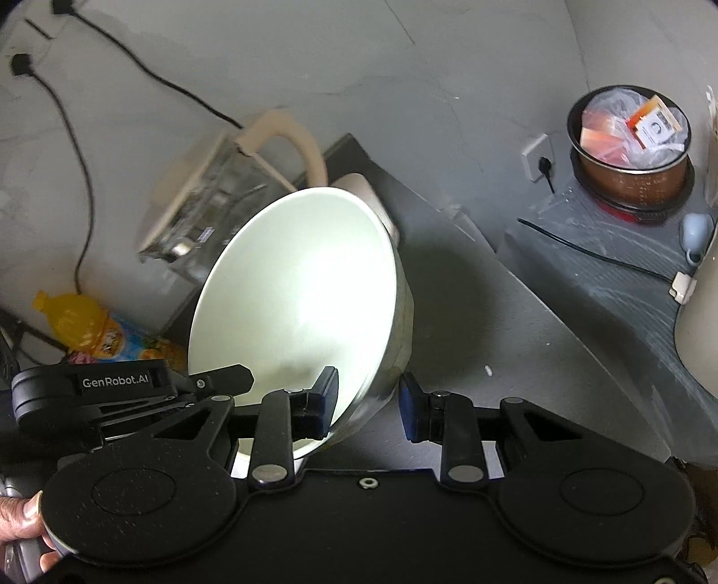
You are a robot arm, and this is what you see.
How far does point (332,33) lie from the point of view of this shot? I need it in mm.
Maybe 336 mm.
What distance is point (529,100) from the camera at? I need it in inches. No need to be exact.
The camera is 20 in from point (529,100).
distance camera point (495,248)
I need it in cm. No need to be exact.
It's about 68 cm away.
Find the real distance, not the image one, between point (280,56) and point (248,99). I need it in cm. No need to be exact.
Approximately 7 cm.
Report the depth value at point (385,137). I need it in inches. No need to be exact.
Depth: 19 in.
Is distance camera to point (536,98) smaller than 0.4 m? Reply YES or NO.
NO
